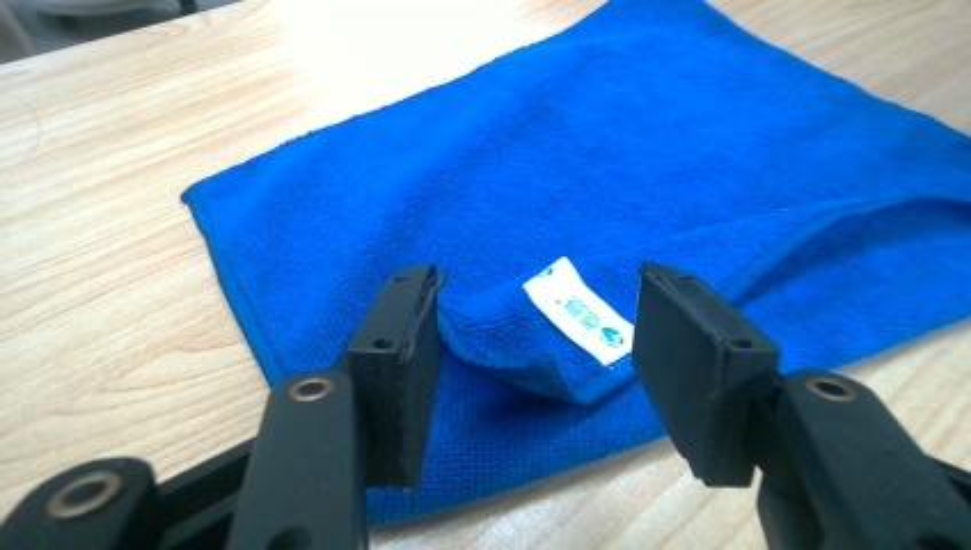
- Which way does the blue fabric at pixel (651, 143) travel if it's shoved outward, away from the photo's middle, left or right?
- right
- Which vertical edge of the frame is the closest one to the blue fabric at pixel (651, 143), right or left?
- right
